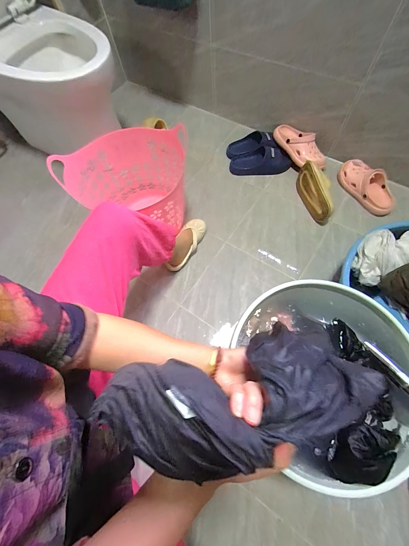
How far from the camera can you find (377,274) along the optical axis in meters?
0.67

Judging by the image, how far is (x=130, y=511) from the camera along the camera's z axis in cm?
23.9

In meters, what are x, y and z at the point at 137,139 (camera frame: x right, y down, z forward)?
(-0.230, -0.458, 0.806)

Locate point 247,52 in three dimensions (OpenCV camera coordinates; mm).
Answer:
(179, -917, 978)

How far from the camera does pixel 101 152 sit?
0.85 metres

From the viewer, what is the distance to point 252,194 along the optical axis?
1.04m

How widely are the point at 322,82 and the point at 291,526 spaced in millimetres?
1430

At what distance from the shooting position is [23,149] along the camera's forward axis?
4.125 ft

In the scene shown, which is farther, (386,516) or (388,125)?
(388,125)

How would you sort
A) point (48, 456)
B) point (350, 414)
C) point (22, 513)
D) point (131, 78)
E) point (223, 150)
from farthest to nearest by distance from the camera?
point (131, 78) > point (223, 150) > point (350, 414) > point (48, 456) > point (22, 513)

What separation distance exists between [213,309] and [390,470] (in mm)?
561

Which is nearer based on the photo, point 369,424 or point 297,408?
point 297,408

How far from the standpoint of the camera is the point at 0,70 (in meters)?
0.78

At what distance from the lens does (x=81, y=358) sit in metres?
0.29

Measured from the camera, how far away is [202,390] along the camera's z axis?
0.22 m

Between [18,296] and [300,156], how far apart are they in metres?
1.09

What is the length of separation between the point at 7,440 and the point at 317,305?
19.68 inches

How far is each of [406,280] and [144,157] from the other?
90.4cm

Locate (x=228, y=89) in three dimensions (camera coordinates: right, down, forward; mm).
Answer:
(120, -897, 1151)

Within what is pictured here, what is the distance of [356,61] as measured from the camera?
803mm

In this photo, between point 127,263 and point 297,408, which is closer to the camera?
point 297,408

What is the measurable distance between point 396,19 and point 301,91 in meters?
0.33

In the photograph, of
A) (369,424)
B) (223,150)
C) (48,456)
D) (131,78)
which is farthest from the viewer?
(131,78)
